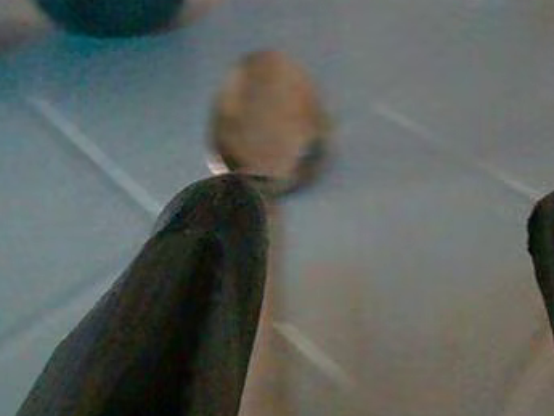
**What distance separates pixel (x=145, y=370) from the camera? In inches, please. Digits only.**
2.5

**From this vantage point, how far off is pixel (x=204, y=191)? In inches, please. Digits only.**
3.5

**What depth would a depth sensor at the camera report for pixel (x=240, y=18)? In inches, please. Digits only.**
11.9

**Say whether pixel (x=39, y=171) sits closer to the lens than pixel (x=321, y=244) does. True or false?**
false

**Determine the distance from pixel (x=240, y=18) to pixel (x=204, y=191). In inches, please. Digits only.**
9.0

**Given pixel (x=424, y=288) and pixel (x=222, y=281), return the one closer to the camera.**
pixel (x=222, y=281)

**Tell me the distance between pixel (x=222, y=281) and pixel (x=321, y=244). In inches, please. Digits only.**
3.7

